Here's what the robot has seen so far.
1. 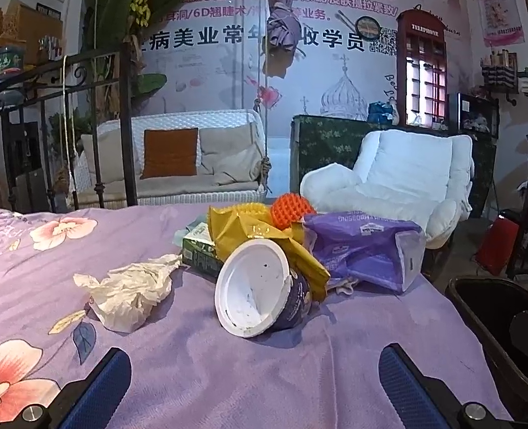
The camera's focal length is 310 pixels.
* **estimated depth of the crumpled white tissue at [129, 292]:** 26.4cm
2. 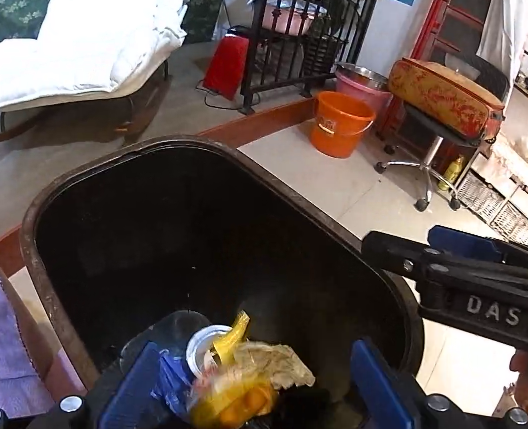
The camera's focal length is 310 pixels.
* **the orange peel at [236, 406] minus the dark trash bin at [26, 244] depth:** 9.8cm
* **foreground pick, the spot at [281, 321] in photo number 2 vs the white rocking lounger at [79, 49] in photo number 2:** the spot at [281, 321] in photo number 2
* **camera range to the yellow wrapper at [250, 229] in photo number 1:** 31.0cm
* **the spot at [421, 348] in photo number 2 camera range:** 17.1cm
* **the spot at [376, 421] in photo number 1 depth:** 16.0cm
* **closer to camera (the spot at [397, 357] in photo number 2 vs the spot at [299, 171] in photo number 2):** the spot at [397, 357] in photo number 2
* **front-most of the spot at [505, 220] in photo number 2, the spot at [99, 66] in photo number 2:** the spot at [99, 66] in photo number 2
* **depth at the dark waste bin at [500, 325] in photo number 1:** 42.7cm
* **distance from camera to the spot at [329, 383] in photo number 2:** 27.8cm
